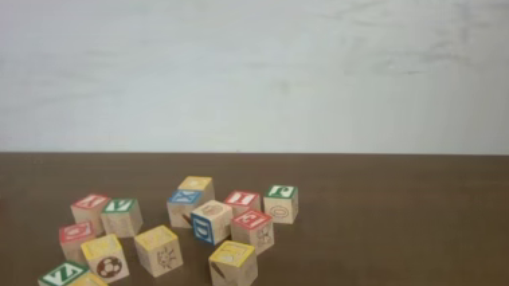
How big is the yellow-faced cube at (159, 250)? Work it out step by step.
True size ≈ 4.0 cm
Endpoints: (150, 229), (168, 270)
Apparent size = √((168 − 150)² + (270 − 229)²) = 45 px
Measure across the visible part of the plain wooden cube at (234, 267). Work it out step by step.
True size ≈ 4.0 cm
Endpoints: (210, 267), (257, 267)
Apparent size = 257 − 210 = 47 px
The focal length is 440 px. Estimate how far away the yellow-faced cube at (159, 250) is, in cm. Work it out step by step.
Depth = focal length × true size ÷ apparent size = 440 × 4.0 ÷ 45 = 39.1 cm
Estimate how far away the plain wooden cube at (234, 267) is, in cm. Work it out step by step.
Depth = focal length × true size ÷ apparent size = 440 × 4.0 ÷ 47 = 37.4 cm
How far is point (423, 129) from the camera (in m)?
0.600
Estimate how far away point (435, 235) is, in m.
0.437
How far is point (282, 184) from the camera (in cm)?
55.0
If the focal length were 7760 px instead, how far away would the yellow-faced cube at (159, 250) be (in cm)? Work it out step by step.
Depth = focal length × true size ÷ apparent size = 7760 × 4.0 ÷ 45 = 689.8 cm
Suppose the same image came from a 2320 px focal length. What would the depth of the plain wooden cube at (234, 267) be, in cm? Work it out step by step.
Depth = focal length × true size ÷ apparent size = 2320 × 4.0 ÷ 47 = 197.4 cm
